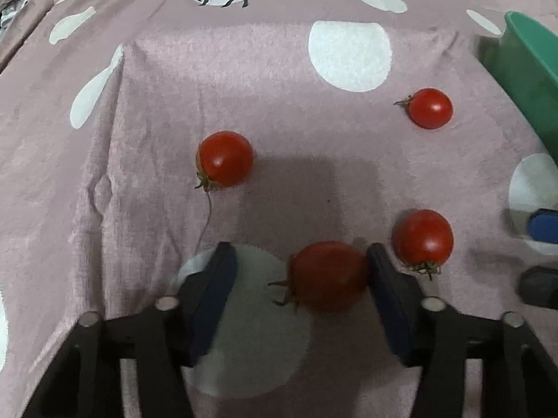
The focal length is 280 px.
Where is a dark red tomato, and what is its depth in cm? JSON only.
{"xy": [223, 154], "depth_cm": 12.7}
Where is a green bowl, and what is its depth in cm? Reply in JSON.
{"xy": [531, 58], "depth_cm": 14.3}
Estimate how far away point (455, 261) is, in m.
0.132
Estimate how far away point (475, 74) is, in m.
0.190
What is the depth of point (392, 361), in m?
0.103
